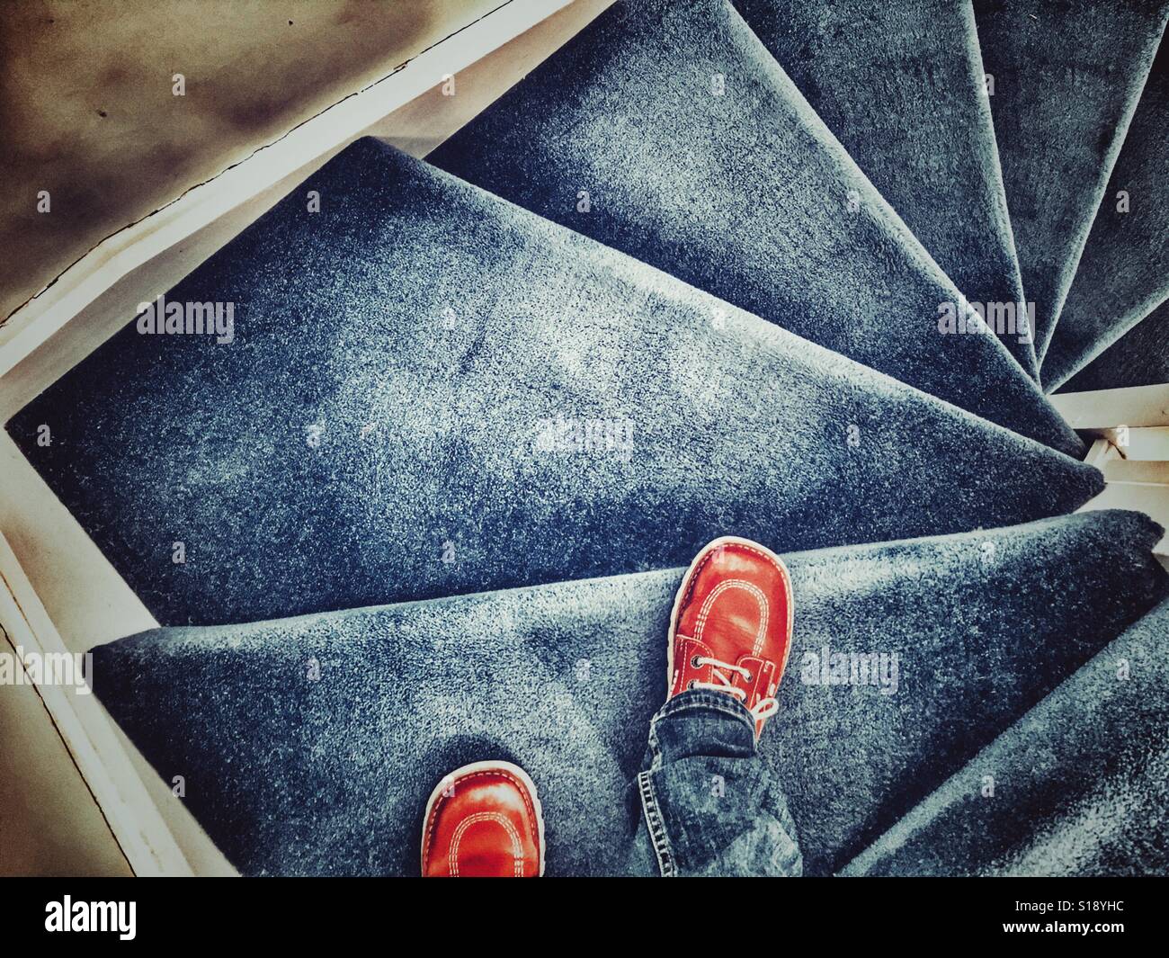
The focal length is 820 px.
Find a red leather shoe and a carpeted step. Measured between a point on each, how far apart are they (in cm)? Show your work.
Red leather shoe: pixel (732, 625), depth: about 69.1 cm
Carpeted step: pixel (484, 419), depth: about 69.0 cm
Gap across the image: about 27.2 cm
Depth gap = 69.1 - 69.0 = 0.1 cm
Straight-line distance = sqrt(gap across the image^2 + depth gap^2) = sqrt(27.2^2 + 0.1^2) = 27.2 cm
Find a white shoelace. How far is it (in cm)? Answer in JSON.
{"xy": [729, 688], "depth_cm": 67.7}
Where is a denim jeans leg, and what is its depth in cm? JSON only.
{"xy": [709, 797], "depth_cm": 64.0}
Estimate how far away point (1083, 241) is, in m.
0.77
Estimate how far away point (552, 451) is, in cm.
68.5
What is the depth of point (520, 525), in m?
0.68
